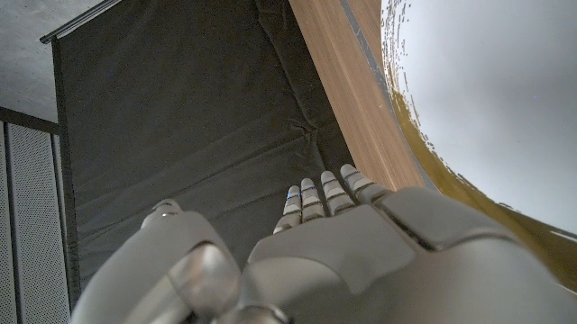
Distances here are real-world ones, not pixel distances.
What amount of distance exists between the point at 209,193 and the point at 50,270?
1.197 metres

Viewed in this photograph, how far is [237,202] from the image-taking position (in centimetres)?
53.3

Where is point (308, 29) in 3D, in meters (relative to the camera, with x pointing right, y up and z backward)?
(0.063, 0.325, -0.512)

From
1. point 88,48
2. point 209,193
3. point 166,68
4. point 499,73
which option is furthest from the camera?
point 88,48

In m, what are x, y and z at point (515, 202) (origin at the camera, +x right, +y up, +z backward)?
(0.165, -0.023, -0.144)

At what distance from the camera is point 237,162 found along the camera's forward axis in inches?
21.80

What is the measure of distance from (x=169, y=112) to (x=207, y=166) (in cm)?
21.6

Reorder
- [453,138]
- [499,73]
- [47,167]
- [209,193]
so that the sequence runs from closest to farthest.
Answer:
[499,73] → [453,138] → [209,193] → [47,167]

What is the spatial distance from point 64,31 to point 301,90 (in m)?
0.980

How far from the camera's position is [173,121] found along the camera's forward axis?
24.23 inches

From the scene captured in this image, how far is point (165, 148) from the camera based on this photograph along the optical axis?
60.2cm

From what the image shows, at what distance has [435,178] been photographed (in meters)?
0.208

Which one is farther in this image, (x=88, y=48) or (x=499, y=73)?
(x=88, y=48)

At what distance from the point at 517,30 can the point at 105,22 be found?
43.52 inches

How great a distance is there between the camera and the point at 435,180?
208 millimetres

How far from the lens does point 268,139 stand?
0.551 m

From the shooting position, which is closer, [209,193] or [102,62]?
[209,193]

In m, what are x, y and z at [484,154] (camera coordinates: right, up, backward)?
(0.157, 0.009, -0.157)

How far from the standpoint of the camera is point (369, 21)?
25.2cm

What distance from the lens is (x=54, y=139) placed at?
1.271 metres

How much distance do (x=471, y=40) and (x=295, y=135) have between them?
41.3 cm

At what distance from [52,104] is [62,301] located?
99.9 centimetres

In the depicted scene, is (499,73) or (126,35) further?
(126,35)
